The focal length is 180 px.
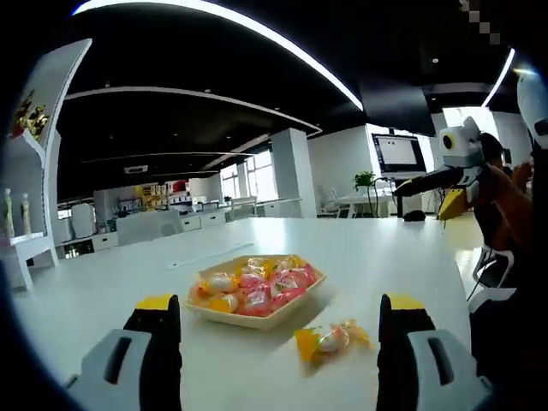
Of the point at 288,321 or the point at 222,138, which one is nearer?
the point at 288,321

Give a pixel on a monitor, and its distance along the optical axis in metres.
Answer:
(399,154), 0.781 metres

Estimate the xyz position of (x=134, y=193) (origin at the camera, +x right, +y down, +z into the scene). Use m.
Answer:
(-5.882, -0.582, 5.600)

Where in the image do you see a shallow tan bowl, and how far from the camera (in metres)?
(272,321), 0.171 metres

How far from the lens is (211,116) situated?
3.193m

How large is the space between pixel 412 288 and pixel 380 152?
0.789 m

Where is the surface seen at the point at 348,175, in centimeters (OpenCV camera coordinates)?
(184.6, -89.1, 456.7)

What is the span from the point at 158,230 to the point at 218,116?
10.362 feet

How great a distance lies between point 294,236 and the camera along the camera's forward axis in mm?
615

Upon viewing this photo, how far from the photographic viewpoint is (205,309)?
17.6 cm

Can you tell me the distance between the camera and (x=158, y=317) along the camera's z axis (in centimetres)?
6.3

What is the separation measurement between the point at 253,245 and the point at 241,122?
3929mm

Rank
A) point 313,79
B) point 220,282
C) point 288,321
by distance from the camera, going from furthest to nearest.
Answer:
point 313,79 > point 220,282 > point 288,321

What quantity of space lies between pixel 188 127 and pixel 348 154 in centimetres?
407.9

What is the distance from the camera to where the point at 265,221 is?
1.044 metres

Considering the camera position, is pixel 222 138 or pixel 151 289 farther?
pixel 222 138

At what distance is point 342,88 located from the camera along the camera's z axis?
2397 mm

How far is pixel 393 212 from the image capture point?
3.589m

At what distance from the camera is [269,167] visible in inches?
211.82
